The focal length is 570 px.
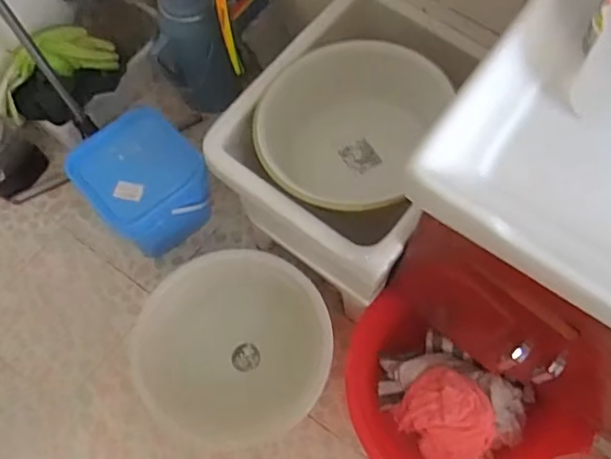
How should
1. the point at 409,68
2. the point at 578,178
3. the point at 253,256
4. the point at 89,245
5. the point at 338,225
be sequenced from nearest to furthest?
the point at 578,178, the point at 338,225, the point at 409,68, the point at 253,256, the point at 89,245

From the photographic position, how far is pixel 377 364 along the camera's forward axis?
4.087 ft

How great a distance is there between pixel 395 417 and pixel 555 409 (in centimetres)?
32.5

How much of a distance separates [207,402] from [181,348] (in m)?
0.131

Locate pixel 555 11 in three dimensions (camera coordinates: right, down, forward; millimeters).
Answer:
(297, -259, 655)

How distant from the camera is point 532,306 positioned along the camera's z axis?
69.7 cm

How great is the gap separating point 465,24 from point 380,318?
0.619 meters

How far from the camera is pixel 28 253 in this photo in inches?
56.08

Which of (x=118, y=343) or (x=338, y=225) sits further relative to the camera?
(x=118, y=343)

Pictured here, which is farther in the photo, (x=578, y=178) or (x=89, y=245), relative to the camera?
(x=89, y=245)

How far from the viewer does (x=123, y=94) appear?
150.3 centimetres

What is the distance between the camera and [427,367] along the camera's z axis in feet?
4.014

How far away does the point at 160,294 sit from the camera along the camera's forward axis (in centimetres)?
123.0

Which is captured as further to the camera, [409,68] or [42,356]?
[42,356]

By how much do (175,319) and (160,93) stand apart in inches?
25.42

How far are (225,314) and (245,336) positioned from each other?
0.066 meters

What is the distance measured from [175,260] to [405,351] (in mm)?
590

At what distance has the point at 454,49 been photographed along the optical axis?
1.078m

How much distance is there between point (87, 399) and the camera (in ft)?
4.220

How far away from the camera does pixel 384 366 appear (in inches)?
49.10

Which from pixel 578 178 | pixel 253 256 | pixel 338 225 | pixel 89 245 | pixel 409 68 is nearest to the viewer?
pixel 578 178

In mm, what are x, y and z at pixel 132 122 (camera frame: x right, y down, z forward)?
(-375, -232, 1250)

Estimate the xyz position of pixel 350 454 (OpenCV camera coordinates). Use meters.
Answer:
(0.098, 0.485, 1.228)
